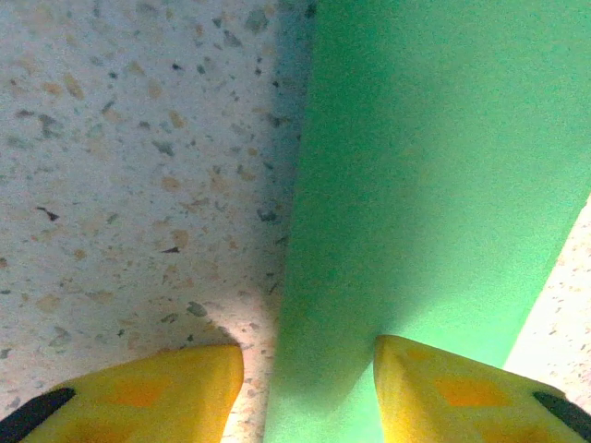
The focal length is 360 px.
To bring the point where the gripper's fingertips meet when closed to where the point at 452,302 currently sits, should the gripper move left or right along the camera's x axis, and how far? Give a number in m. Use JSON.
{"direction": "right", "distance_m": 0.044}

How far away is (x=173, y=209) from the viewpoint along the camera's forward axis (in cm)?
6.7

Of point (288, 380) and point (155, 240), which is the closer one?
point (155, 240)

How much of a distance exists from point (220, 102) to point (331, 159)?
0.02 metres

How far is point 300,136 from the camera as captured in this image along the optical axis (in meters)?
0.07

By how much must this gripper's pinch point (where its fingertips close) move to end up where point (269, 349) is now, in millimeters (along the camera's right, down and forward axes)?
(-8, -2, -2)

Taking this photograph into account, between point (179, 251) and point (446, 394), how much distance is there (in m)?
0.06

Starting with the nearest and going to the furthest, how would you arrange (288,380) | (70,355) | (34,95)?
(34,95) → (70,355) → (288,380)

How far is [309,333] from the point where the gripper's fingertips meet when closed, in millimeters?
6

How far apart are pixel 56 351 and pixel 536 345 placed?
152 mm

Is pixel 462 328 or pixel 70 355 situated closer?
pixel 70 355

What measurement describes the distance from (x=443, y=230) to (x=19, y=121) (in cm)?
8.8

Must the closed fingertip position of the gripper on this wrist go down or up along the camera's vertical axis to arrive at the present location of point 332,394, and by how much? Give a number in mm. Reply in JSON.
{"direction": "down", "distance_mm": 17}

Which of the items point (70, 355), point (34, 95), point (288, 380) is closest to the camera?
point (34, 95)

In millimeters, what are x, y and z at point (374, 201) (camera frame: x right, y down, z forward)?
(17, -4, 79)

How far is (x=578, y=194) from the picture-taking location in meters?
0.10

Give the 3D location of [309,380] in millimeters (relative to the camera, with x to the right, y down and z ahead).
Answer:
(4, 45, 100)

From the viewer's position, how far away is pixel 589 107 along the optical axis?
85 mm

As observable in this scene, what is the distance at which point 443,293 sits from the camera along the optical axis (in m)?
0.10

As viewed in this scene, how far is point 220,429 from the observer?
0.280 ft

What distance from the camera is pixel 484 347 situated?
119 millimetres

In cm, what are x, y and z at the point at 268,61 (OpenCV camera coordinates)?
(-0.5, -2.7, 6.0)

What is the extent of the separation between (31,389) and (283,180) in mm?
70

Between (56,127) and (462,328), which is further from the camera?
(462,328)

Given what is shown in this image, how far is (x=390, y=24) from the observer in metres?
0.06

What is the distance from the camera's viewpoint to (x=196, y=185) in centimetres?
6.6
